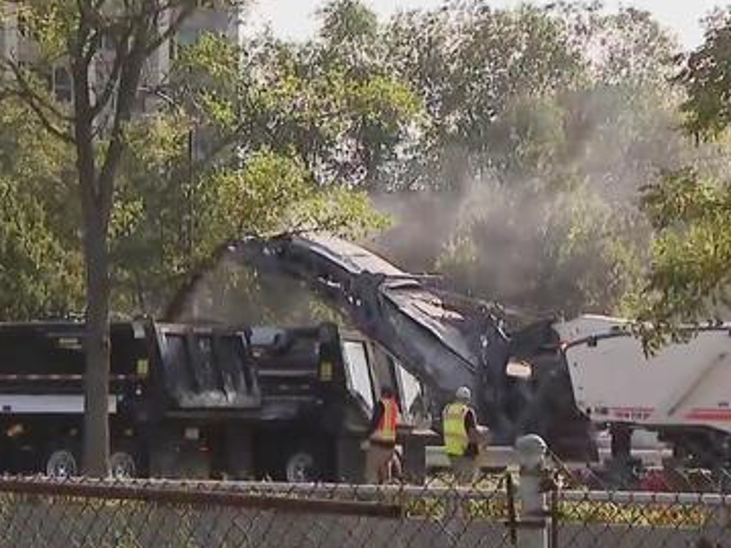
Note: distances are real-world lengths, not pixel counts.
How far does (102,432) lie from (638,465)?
6.57 meters

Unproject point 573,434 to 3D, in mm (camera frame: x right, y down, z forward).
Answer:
(2768, 2147, 25384)

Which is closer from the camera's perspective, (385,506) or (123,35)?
(385,506)

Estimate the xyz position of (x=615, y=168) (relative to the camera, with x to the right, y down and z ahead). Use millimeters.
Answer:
(7762, -3285, 59128)

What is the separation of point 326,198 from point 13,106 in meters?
4.06

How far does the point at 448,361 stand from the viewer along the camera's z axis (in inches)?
1041

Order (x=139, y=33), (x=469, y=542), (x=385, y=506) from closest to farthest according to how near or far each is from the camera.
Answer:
(x=385, y=506) < (x=469, y=542) < (x=139, y=33)

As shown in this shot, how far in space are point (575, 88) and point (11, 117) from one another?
4264 cm

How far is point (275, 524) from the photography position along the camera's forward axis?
232 inches

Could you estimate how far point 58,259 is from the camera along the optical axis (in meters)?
40.7

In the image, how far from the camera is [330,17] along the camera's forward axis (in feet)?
193

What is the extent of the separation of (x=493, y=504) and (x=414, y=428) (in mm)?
21283

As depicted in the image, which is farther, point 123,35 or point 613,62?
point 613,62

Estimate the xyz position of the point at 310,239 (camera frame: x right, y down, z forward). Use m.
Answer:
(-0.78, -0.49, 26.76)

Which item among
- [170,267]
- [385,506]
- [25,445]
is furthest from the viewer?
[170,267]

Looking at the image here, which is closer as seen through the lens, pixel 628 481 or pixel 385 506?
pixel 385 506

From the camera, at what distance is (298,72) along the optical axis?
21.5 metres

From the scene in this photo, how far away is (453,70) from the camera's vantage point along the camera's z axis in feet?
204

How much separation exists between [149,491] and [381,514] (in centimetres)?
73

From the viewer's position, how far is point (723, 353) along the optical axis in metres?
21.6

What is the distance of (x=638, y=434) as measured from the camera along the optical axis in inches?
889

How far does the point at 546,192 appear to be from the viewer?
56228mm

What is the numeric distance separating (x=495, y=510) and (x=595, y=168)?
2136 inches
